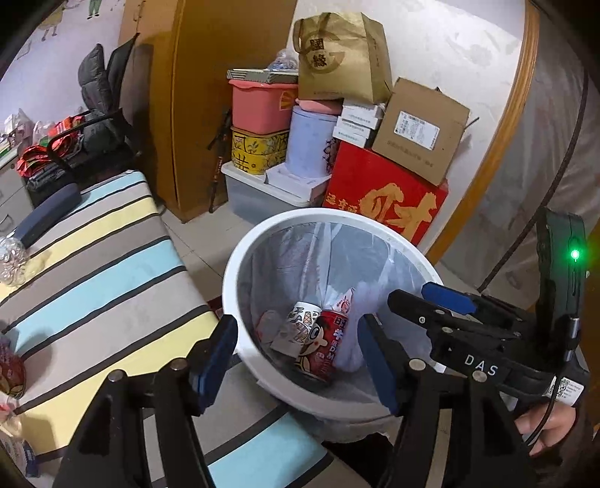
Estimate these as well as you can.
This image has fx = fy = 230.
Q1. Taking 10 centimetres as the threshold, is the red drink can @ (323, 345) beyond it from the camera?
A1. Yes.

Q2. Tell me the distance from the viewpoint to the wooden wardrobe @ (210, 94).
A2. About 63.7 centimetres.

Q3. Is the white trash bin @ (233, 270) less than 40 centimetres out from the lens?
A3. Yes.

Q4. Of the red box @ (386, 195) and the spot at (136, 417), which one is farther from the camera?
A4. The red box @ (386, 195).

